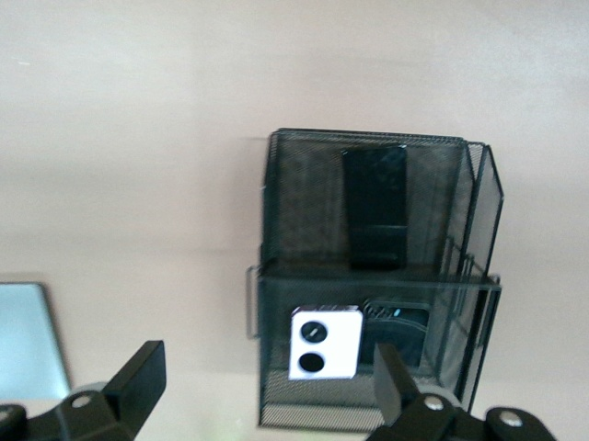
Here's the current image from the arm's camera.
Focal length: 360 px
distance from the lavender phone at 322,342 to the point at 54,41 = 19.0 in
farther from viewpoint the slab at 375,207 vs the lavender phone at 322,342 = The slab
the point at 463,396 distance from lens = 16.4 in
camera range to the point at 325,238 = 19.8 in
